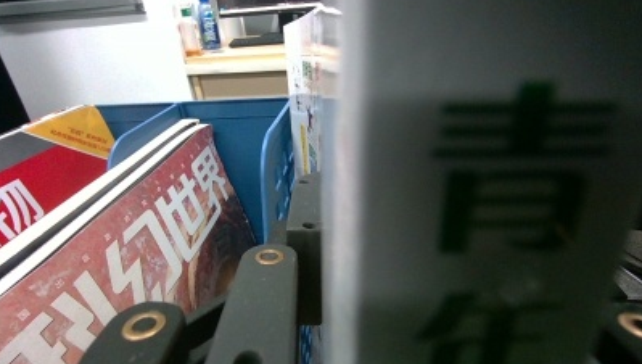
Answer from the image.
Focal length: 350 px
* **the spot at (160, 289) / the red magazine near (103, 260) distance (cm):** 3.5
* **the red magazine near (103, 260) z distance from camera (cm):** 13.8
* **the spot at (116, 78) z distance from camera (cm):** 139.7
